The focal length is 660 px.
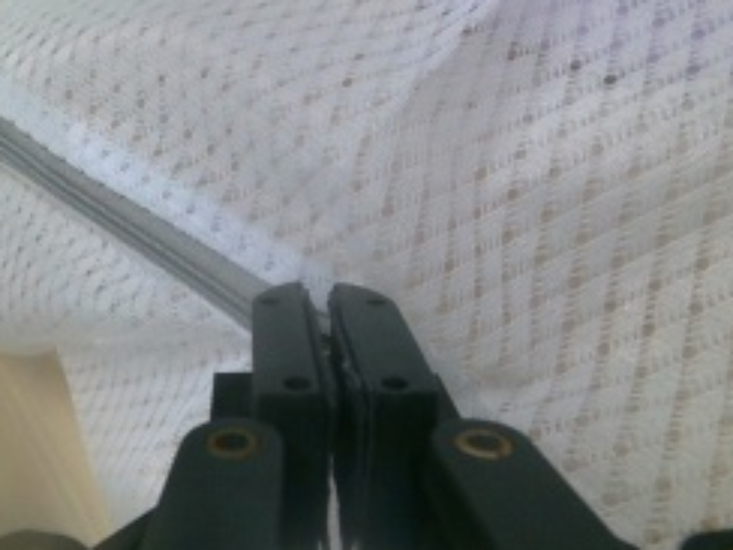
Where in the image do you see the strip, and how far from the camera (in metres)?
(106, 202), 0.133 metres

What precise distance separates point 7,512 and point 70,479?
34 mm

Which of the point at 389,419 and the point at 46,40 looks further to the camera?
the point at 46,40

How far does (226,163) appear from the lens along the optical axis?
141 millimetres

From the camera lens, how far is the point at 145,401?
0.165m

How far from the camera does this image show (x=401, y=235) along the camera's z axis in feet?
0.478

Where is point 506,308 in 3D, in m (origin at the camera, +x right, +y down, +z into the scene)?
(0.028, 0.007, 0.141)

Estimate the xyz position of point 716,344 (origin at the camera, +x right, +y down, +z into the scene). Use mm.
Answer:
(61, 12, 126)

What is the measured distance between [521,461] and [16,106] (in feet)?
0.445

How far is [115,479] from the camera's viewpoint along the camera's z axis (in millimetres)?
171

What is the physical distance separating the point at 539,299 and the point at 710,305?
0.095ft

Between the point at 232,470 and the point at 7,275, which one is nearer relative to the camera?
the point at 232,470

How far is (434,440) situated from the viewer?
7.1 centimetres

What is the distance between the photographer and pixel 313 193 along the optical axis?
5.59 inches

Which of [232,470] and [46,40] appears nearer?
[232,470]

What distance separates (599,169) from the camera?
5.33 inches

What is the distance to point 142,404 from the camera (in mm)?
166

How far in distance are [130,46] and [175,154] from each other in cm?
2.7
